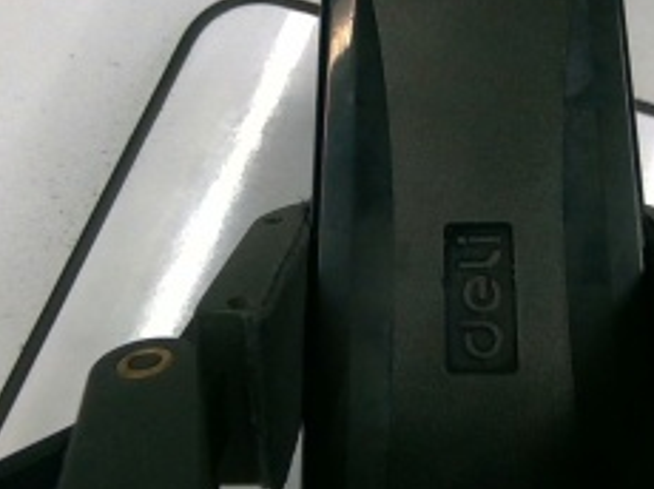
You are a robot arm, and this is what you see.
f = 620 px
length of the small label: 1.8 cm.
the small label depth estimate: 8.0 cm.
